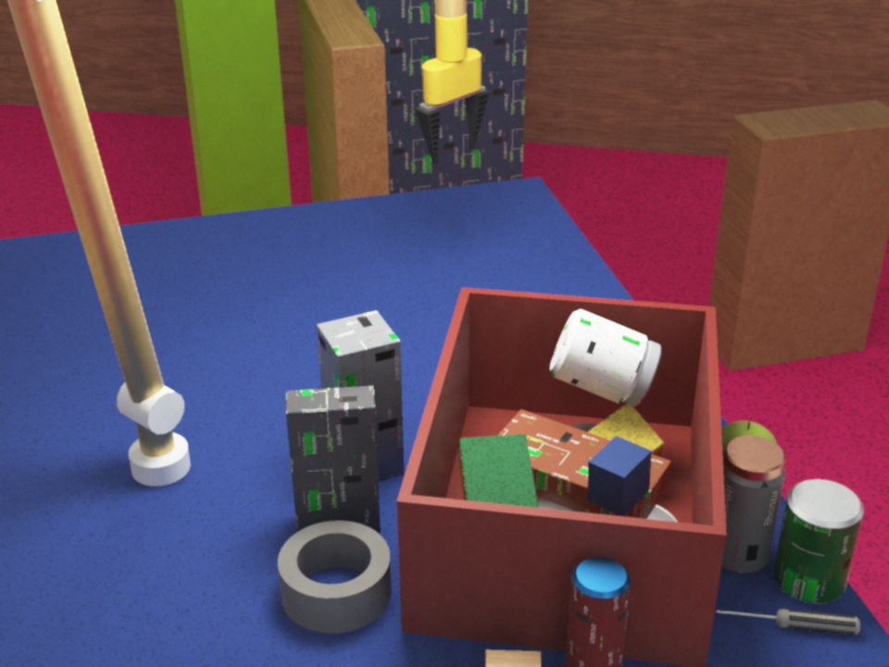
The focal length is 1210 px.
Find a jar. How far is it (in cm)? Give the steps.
Position in the image: (751, 501)
Opposite edges: (752, 571), (754, 435)
Size in pixels = sqrt((754 - 752)^2 + (571 - 435)^2) = 136 px
Real size ≈ 14.6 cm
Depth = focal length * real size / size in pixels = 1210 * 14.6 / 136 = 129.9 cm
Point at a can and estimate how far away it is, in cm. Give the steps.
Position in the image: (818, 541)
Opposite edges: (803, 602), (830, 480)
Size in pixels = sqrt((830 - 803)^2 + (602 - 480)^2) = 125 px
Real size ≈ 12.7 cm
Depth = focal length * real size / size in pixels = 1210 * 12.7 / 125 = 122.9 cm
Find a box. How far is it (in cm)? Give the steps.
Position in the image: (333, 456)
Opposite edges: (291, 464), (376, 459)
Size in pixels = sqrt((376 - 291)^2 + (464 - 459)^2) = 85 px
Real size ≈ 9.0 cm
Depth = focal length * real size / size in pixels = 1210 * 9.0 / 85 = 128.1 cm
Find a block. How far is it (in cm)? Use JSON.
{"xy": [619, 475], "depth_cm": 117.1}
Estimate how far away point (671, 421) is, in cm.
149.6
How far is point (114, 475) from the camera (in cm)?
142.6
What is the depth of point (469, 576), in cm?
115.9
